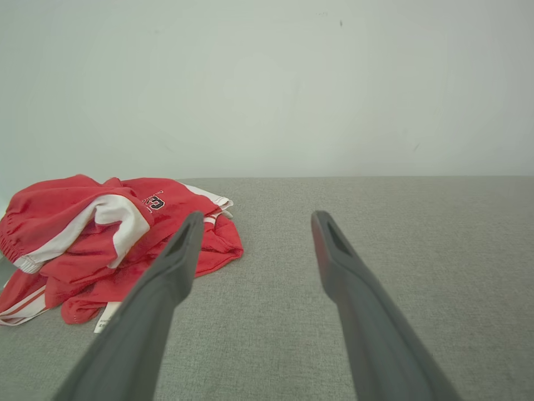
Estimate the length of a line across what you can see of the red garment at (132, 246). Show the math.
Real size ≈ 24.8 cm
Opposite edges: (2, 251), (241, 243)
Size in the image = √((241 - 2)² + (251 - 243)²) = 239 px
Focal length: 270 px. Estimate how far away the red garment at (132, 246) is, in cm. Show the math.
Distance = focal length · real size / size in the image = 270 · 24.8 / 239 = 28.0 cm
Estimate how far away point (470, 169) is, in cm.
59.6
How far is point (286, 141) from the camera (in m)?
0.613
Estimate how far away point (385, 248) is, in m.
0.304
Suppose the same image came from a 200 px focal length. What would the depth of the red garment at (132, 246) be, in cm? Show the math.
Distance = focal length · real size / size in the image = 200 · 24.8 / 239 = 20.8 cm
